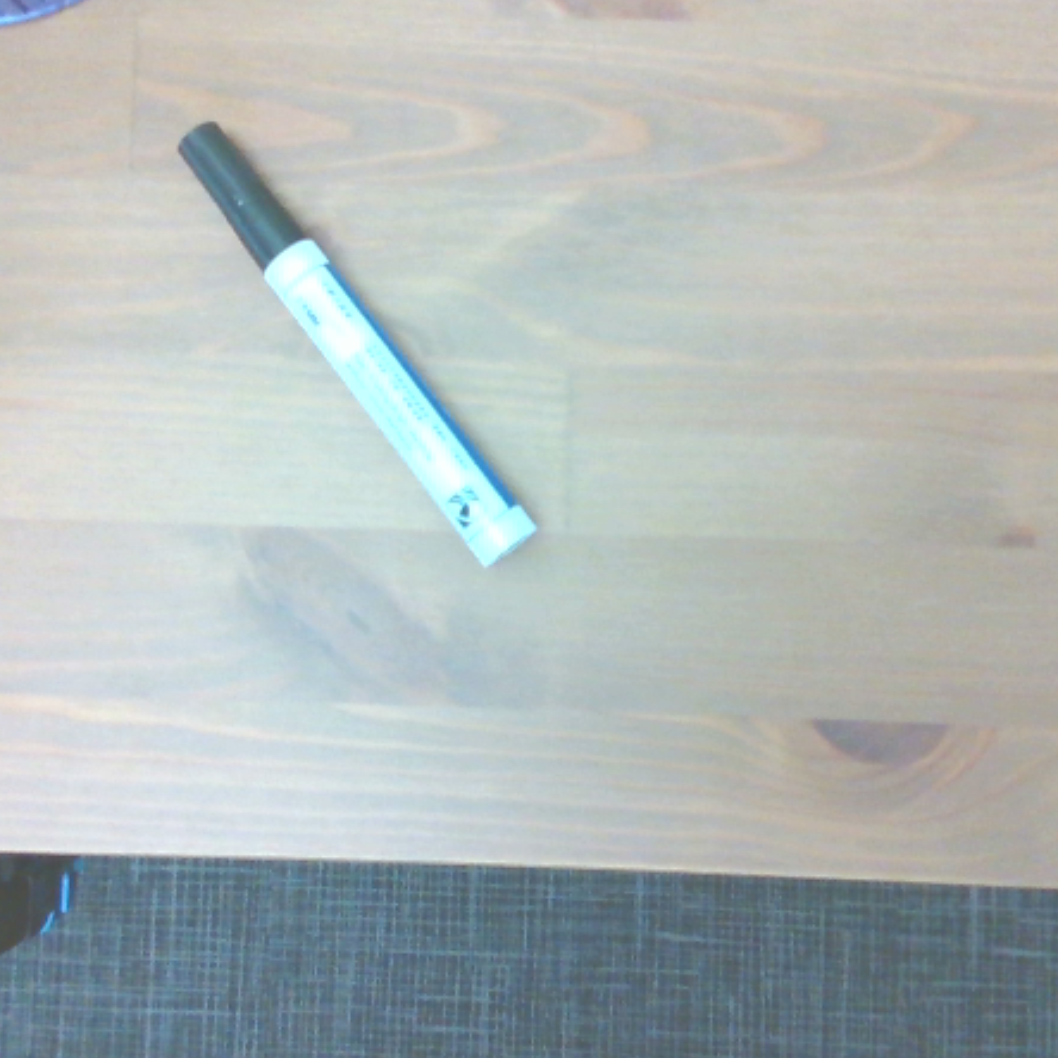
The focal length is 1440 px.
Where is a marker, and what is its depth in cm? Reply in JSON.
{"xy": [377, 375], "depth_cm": 36.9}
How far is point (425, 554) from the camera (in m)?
0.38
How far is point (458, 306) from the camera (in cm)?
38.4
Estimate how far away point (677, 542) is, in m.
0.38
